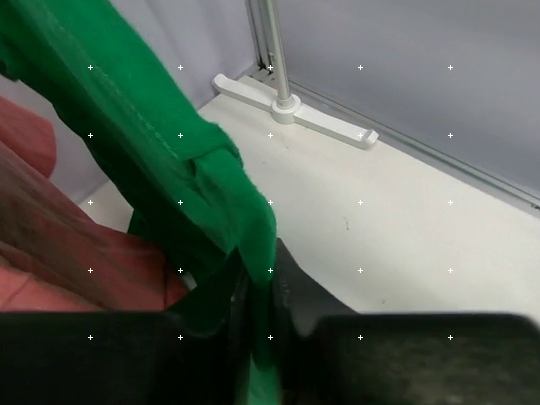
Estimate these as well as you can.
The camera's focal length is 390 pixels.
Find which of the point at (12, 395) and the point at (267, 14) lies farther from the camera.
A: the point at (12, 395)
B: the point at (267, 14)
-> B
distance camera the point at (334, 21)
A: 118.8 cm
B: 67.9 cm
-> B
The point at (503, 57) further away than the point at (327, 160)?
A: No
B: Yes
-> A
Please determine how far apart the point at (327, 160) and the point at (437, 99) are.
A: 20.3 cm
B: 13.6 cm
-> A
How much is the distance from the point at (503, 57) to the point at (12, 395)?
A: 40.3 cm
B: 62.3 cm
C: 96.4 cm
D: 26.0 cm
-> B
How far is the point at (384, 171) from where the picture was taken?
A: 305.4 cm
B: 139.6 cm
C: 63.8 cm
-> C
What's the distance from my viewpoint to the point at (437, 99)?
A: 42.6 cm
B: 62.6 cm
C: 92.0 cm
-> B
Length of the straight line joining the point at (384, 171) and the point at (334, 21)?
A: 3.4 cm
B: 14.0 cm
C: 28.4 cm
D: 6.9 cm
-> C
